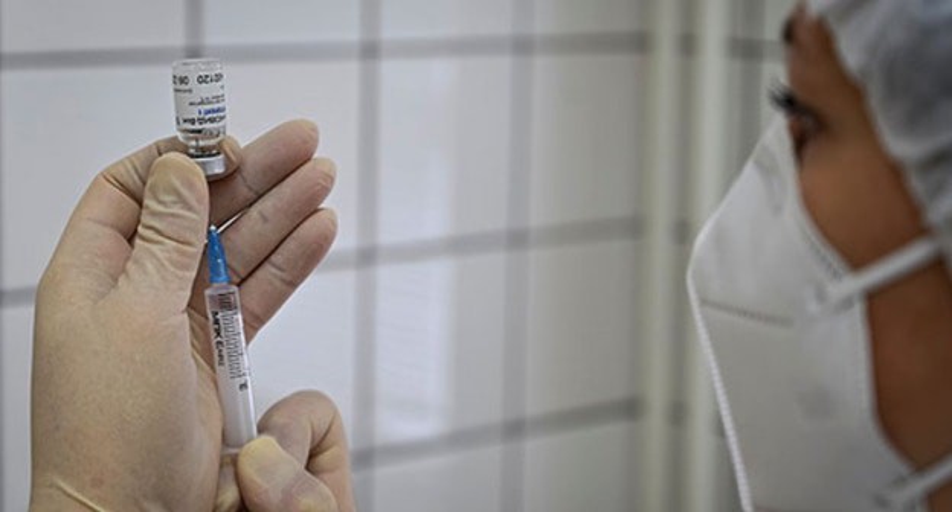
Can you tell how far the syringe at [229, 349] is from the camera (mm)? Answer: It's roughly 584 millimeters from the lens.
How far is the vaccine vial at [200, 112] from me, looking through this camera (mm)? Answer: About 568 millimeters.
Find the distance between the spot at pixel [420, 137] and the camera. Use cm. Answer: 81.1 centimeters, roughly.
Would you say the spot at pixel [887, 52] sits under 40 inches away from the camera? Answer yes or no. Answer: yes
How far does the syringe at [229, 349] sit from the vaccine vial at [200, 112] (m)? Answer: I get 0.065 meters.
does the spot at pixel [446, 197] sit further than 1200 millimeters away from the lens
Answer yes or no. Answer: no
